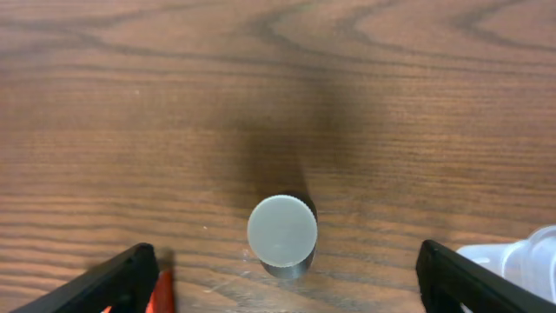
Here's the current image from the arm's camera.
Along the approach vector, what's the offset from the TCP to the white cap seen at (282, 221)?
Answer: Approx. 2.3 cm.
